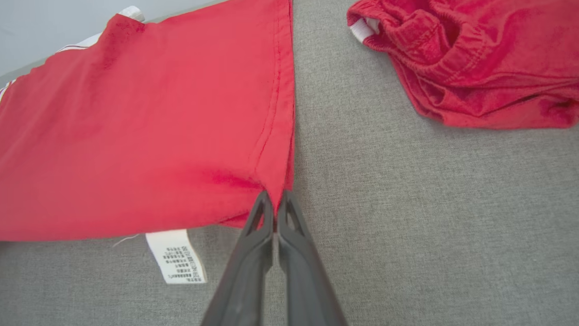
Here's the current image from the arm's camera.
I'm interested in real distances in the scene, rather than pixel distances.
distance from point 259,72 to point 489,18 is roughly 164 mm
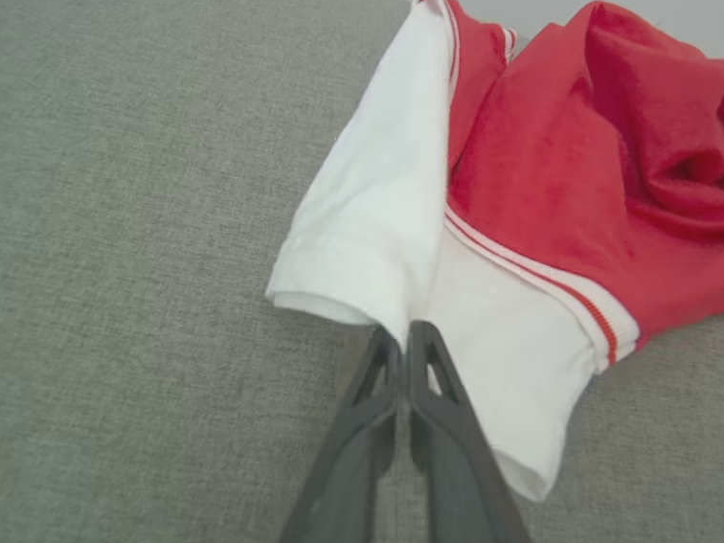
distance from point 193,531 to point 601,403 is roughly 126 mm
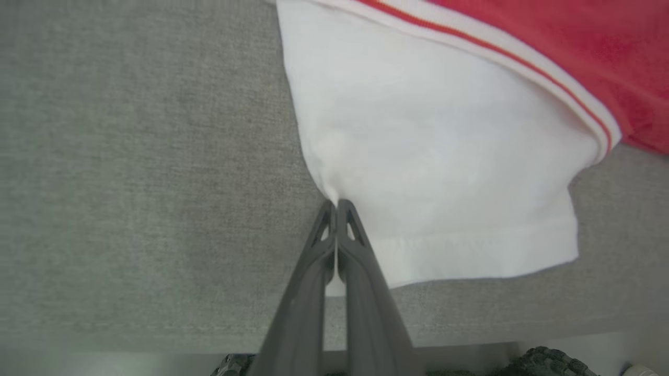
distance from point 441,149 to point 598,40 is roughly 97 mm
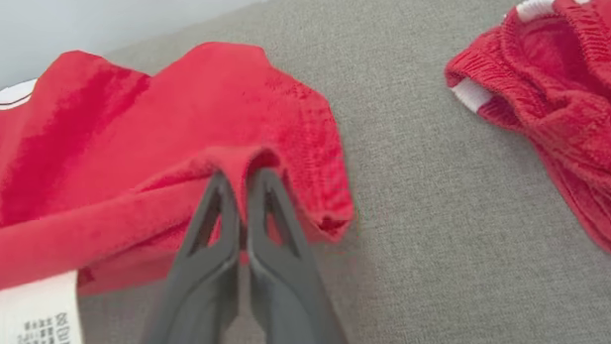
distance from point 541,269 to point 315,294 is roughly 165 mm
